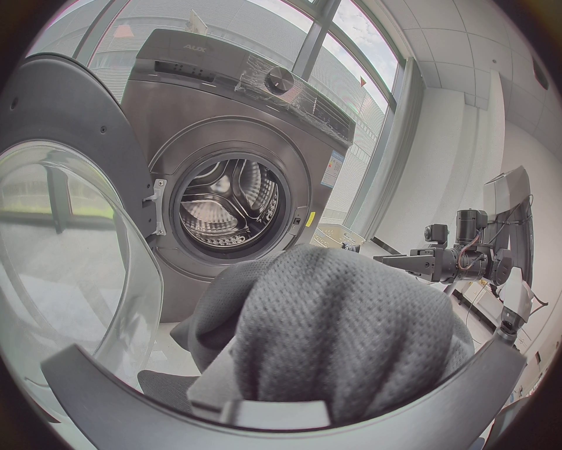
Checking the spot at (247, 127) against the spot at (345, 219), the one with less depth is the spot at (247, 127).
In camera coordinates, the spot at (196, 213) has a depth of 56.9cm.
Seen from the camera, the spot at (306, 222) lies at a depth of 49.5cm.
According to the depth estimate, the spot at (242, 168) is 58.7cm from the camera.
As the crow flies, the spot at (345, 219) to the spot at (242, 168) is 179.6cm.
